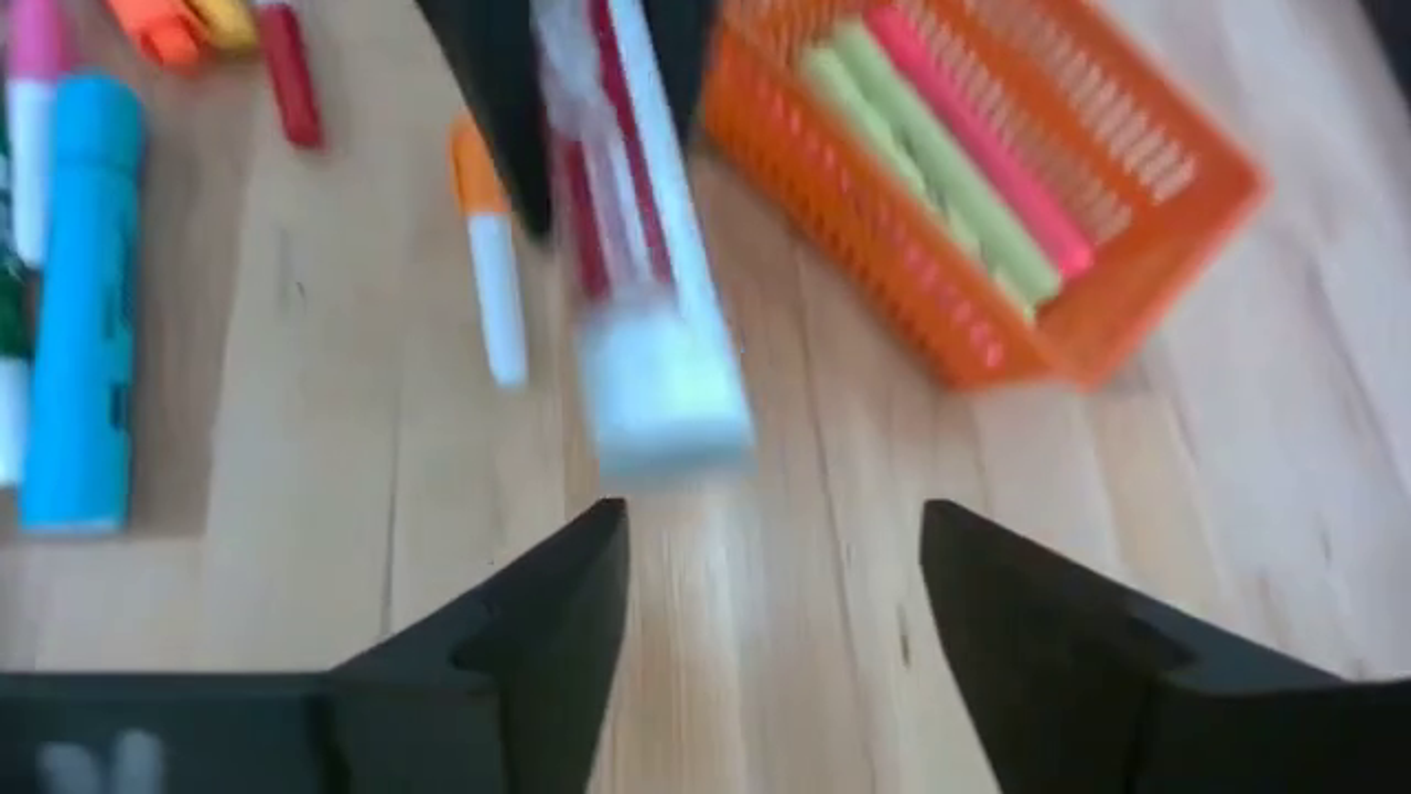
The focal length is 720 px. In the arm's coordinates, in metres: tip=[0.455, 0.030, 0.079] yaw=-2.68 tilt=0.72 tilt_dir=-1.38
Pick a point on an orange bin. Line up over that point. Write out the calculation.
Orange bin: at (1037, 199)
Where the gripper would land: (671, 576)
Error right in the picture ≈ 0.119 m
Error up in the picture ≈ 0.125 m
Picture right, in the arm's axes = (cos(yaw), sin(yaw)) = (cos(-2.68), sin(-2.68)) = (-0.895, -0.445)
Picture up, in the arm's axes = (-sin(yaw), cos(yaw)) = (0.445, -0.895)
Move = error right * picture right + error up * picture up = 0.119 * (-0.895, -0.445) + 0.125 * (0.445, -0.895) = (-0.051, -0.165) m
Goal = tip + move = (0.455, 0.030) + (-0.051, -0.165) = (0.404, -0.135) m
Length of the move = sqrt((-0.051)^2 + (-0.165)^2) = 0.173 m
Already lined up (within 0.02 m)? 0.173 >= 0.02, so no
